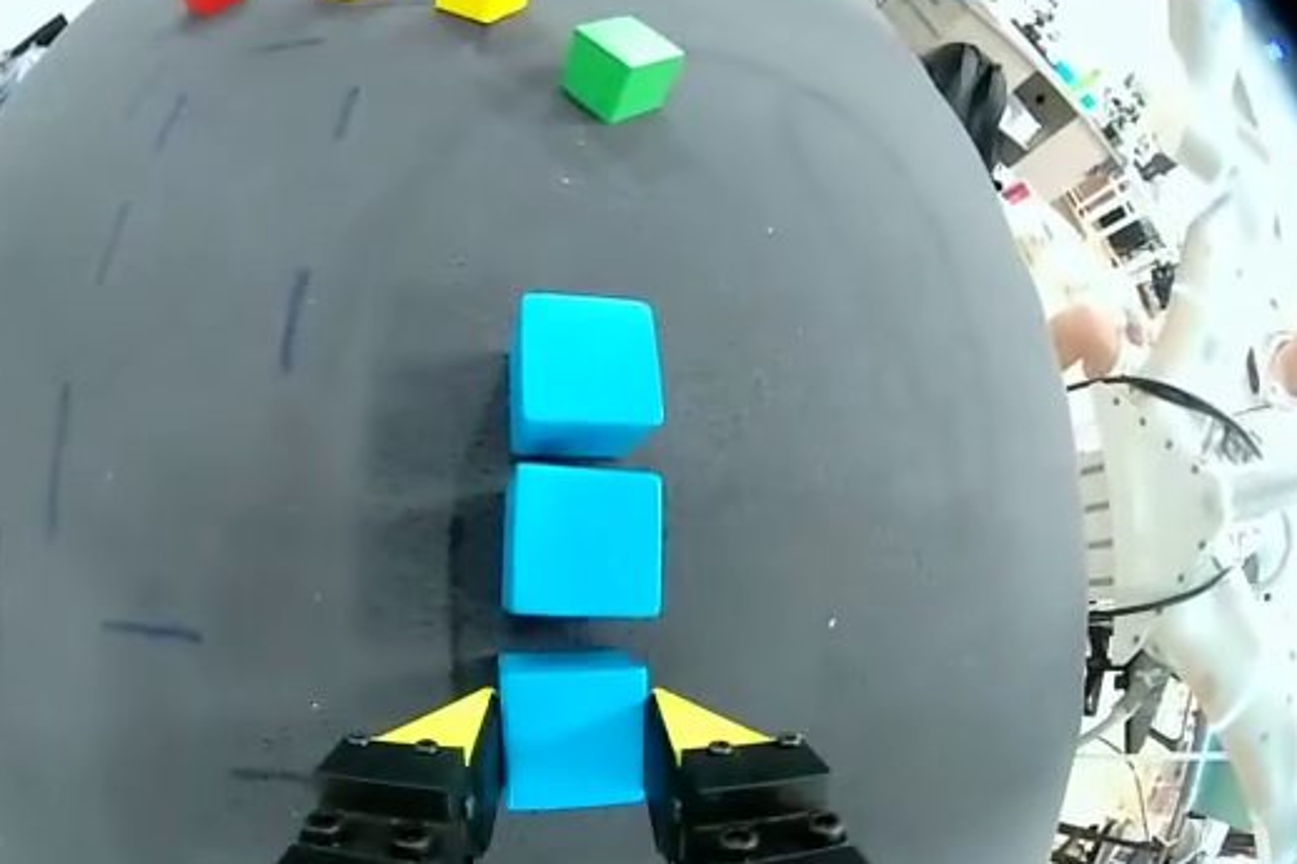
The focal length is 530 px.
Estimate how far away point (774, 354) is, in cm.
15.5
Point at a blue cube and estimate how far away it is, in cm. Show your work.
Position in the image: (584, 361)
Edge pixels: (512, 375), (659, 375)
Span in the image = 659 − 512 = 147 px
Actual span ≈ 3.2 cm
Depth = focal length × actual span / span in the image = 530 × 3.2 / 147 = 11.5 cm
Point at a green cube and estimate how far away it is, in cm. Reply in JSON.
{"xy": [624, 66], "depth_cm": 13.1}
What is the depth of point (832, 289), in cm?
16.7
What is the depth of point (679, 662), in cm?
13.3
